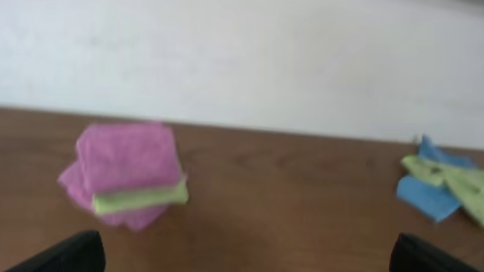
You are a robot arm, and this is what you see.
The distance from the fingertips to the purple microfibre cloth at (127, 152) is 0.449 m.
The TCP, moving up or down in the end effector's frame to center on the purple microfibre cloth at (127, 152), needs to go 0.175 m down.
